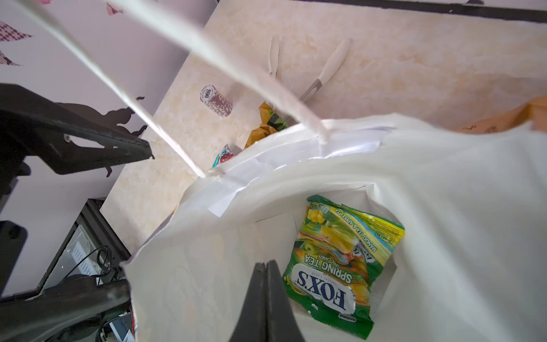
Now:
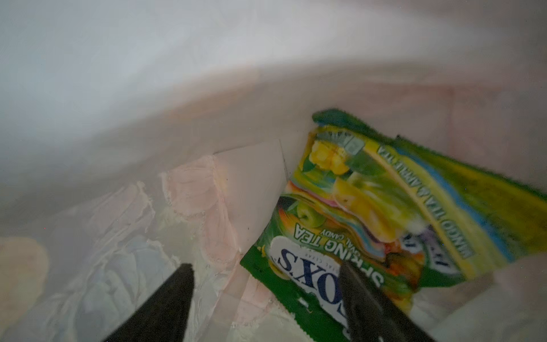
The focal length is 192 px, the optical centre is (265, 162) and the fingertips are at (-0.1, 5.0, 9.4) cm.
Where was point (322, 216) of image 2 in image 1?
[317, 247]
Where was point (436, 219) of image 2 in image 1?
[361, 237]
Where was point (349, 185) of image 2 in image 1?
[326, 227]
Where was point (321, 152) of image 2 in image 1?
[312, 213]
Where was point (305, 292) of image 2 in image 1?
[315, 298]
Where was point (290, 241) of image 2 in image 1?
[303, 265]
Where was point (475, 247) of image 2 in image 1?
[376, 246]
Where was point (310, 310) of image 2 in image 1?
[319, 310]
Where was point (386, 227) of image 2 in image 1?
[346, 246]
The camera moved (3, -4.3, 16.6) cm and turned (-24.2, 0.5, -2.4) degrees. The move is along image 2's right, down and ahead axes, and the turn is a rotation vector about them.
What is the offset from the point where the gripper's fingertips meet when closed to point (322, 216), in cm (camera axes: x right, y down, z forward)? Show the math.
Same point in image 1: (317, 247)
Lens distortion: small, but non-square pixels can throw off triangulation
Depth ≈ 14.3 cm
Right of the camera ≈ 4.2 cm
Down from the camera ≈ 3.8 cm
From the fingertips = (right, down, depth) − fingertips = (4.2, 3.8, 14.3) − (-0.1, 5.0, 9.4) = (4.3, -1.2, 4.9) cm
Between the fingers? no
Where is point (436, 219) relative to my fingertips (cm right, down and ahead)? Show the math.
Same point in image 1: (361, 237)
Lens distortion: small
Corrected for the turn = (361, 237) rotated by (24.2, -0.5, 2.4) degrees = (351, 156)
Disparity in x = 351 − 436 = -85 px
Pixels from centre = 351 − 265 = 86 px
Depth = (focal length × move right − pixels from centre × move ahead) ÷ disparity = (192 × 3 − 86 × 16.6) ÷ (-85) = (576 − 1427.6) ÷ (-85) = -851.6 ÷ (-85) = 10.0 cm
Right of the camera ≈ 9.0 cm
Down from the camera ≈ 2.8 cm
From the fingertips = (right, down, depth) − fingertips = (9.0, 2.8, 10.0) − (-0.1, 5.0, 9.4) = (9.1, -2.2, 0.6) cm
Between the fingers? no
